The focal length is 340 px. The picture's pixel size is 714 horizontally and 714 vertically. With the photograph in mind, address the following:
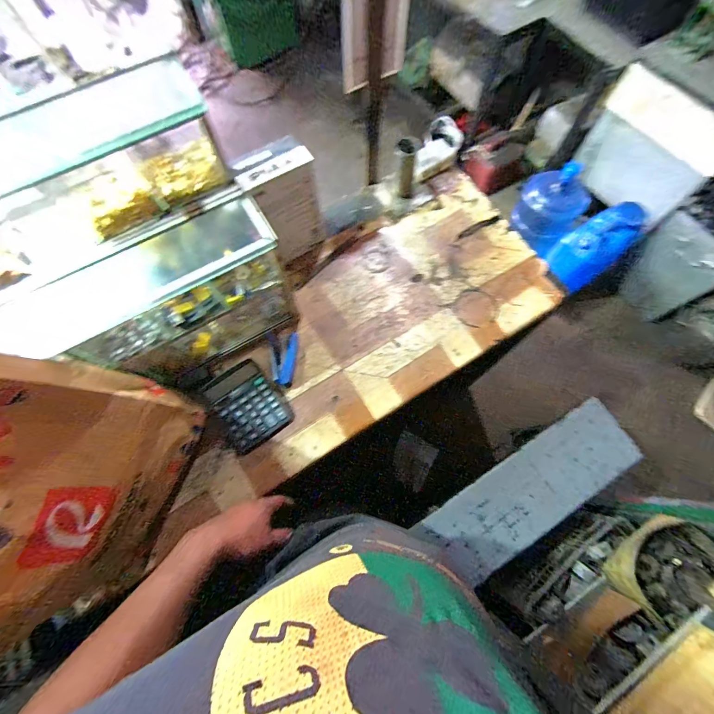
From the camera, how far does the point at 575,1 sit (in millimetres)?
1363

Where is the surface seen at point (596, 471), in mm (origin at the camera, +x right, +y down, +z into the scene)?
(697, 334, 982)

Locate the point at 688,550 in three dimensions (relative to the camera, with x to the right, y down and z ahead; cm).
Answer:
(86.6, 50.5, 88.1)

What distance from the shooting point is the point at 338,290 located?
30.02 inches

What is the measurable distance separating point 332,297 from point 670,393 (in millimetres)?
1821

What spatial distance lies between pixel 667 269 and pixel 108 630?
2.110m

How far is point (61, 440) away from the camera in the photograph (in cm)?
38.9

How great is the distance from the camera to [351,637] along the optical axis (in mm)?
238

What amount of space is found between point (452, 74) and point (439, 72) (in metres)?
0.117

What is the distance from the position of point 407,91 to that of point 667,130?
1381mm

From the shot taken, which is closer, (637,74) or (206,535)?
(206,535)

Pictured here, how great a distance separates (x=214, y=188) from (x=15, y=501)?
0.455 m

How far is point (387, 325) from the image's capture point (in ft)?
2.358

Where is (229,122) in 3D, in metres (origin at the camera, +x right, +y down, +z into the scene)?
(-0.713, -1.308, 1.883)

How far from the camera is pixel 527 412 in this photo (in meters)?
1.050

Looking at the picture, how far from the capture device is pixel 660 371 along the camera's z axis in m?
1.628

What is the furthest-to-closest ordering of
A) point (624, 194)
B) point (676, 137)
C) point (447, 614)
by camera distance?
point (624, 194) > point (676, 137) > point (447, 614)

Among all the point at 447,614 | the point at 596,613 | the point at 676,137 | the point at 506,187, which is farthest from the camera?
the point at 506,187

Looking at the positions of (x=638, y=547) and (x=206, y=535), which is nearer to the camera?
(x=206, y=535)

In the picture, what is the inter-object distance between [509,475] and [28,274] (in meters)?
1.121

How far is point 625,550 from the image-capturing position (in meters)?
0.945

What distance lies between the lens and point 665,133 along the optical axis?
135.1 centimetres

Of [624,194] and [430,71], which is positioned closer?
[624,194]
